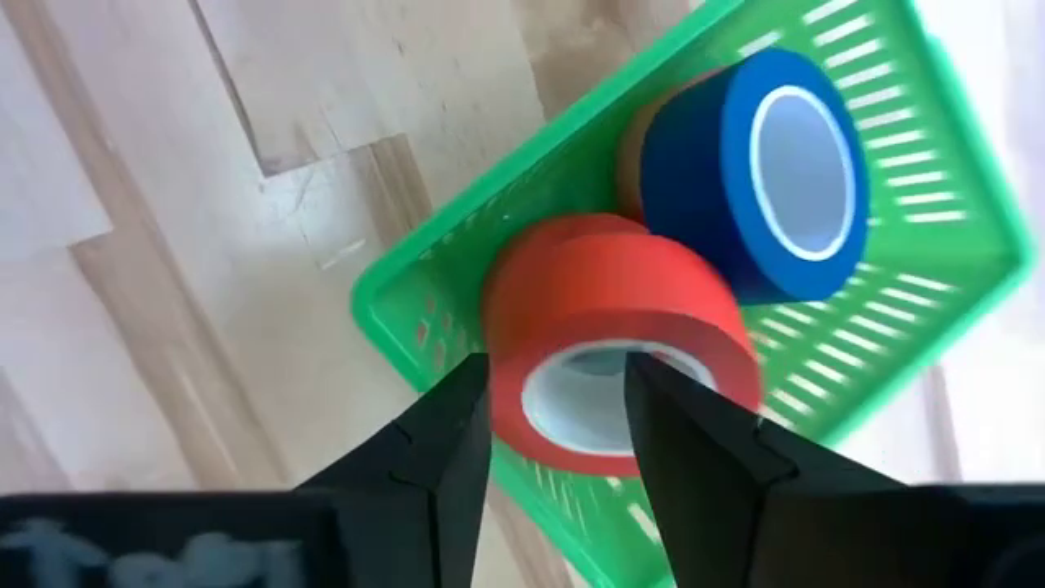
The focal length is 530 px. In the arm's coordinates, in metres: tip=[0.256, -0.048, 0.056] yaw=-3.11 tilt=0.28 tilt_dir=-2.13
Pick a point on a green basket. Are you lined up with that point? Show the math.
Green basket: pixel (846, 345)
Where the gripper would land: (518, 323)
Gap right in the image ≈ 0.114 m
Gap up in the image ≈ -0.010 m
Image right, in the arm's axes = (cos(yaw), sin(yaw)) = (cos(-3.11), sin(-3.11)) = (-1.000, -0.032)
Image up, in the arm's axes = (-sin(yaw), cos(yaw)) = (0.032, -1.000)
Move = gap right · image right + gap up · image up = 0.114 · (-1.000, -0.032) + (-0.010) · (0.032, -1.000) = (-0.114, 0.006) m
New position = tip + move = (0.256, -0.048) + (-0.114, 0.006) = (0.142, -0.042) m
Length of the move = √((-0.114)² + 0.006²) = 0.114 m
Lined up (within 0.02 m)? 0.114 ≥ 0.02, so no
